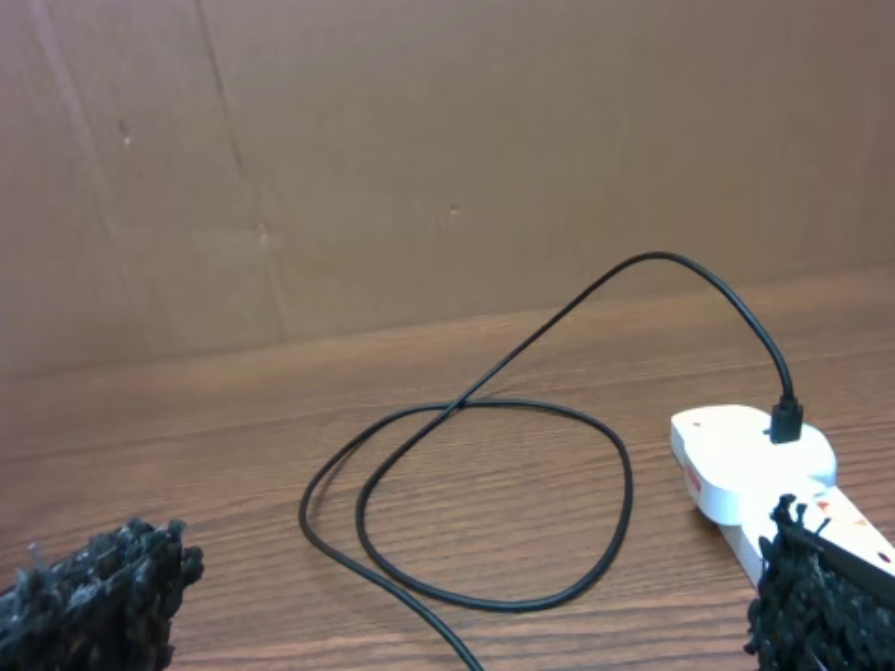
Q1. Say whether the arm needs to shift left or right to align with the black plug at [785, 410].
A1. right

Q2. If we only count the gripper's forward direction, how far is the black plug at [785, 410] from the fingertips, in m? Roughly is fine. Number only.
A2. 0.18

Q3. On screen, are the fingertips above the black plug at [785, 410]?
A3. no

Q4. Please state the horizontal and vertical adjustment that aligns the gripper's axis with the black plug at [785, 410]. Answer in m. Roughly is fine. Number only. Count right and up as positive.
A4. (0.15, -0.09)

